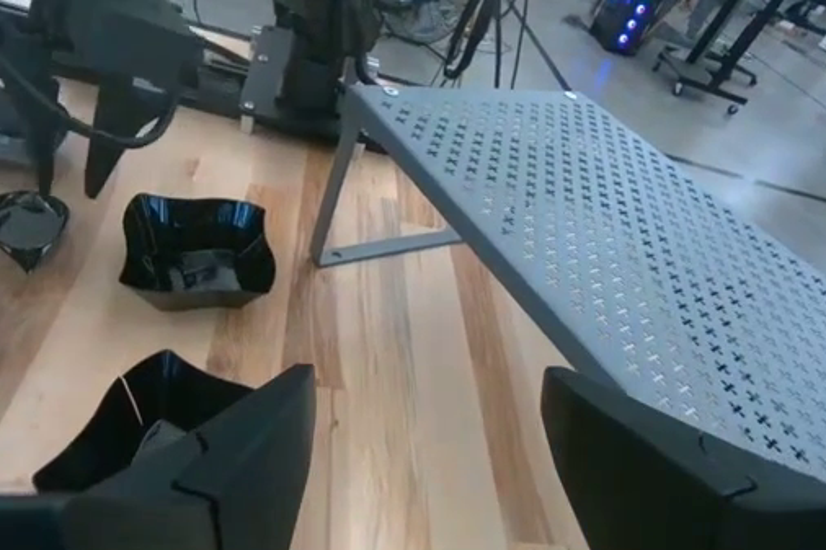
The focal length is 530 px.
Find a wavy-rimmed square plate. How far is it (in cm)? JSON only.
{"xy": [196, 247], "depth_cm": 37.7}
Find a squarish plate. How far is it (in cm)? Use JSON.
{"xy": [144, 426], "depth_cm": 27.2}
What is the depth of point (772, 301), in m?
0.277
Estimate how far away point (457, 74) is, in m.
1.431
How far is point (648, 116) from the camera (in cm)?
358.7
